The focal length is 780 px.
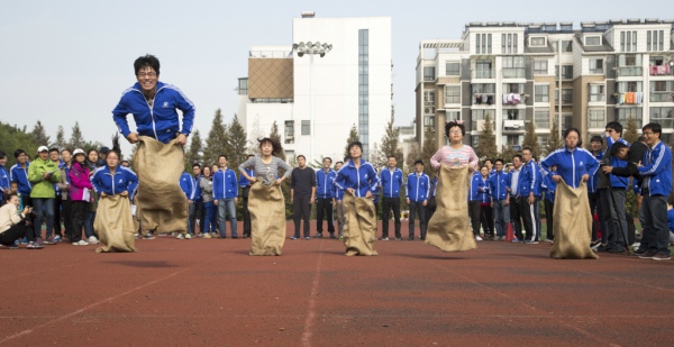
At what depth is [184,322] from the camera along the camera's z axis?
6.19m

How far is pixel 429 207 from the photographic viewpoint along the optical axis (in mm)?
22375

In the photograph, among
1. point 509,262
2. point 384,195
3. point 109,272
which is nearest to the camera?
point 109,272

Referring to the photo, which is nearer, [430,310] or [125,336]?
[125,336]

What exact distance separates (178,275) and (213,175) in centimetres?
1275

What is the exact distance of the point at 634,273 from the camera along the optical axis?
1024 cm

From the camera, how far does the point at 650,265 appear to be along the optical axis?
11422mm

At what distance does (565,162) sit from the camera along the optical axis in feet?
42.9

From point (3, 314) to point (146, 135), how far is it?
4009 millimetres

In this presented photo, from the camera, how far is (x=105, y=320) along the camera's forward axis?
248 inches

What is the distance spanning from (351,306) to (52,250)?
1001 centimetres

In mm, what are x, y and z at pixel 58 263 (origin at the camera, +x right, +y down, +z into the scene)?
(-4343, 1404, 12164)

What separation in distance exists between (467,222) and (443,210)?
0.46 m

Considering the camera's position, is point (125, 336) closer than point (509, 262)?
Yes

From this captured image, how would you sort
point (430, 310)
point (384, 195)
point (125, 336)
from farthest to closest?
1. point (384, 195)
2. point (430, 310)
3. point (125, 336)

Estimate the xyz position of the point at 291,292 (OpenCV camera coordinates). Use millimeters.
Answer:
(-475, 1244, 8133)

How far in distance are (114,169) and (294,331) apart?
9.57 meters

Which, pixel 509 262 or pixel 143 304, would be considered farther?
pixel 509 262

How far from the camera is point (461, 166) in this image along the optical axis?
42.7 ft

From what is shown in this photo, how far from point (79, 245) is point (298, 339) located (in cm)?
1299

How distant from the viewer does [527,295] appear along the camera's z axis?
7906 mm

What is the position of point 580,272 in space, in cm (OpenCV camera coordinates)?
(326, 133, 1045)

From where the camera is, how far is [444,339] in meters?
5.55
